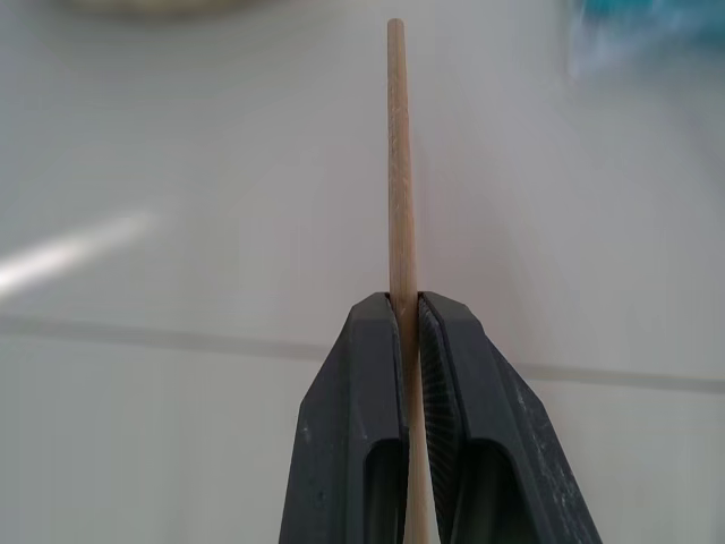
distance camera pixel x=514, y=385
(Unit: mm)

69 millimeters

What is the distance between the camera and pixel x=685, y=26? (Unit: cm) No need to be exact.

25 centimeters

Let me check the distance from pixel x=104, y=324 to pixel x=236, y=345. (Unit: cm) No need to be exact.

5 centimeters

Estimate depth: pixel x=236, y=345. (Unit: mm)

160 millimeters

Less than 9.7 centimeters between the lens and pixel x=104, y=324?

no

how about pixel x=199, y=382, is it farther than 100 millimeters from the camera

yes

